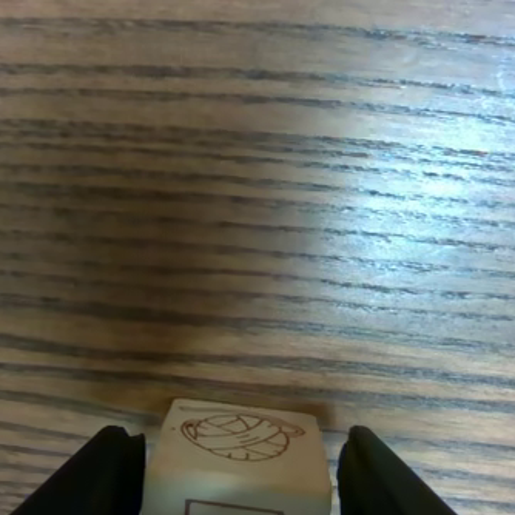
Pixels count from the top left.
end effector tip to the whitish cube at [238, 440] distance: 0.2 in
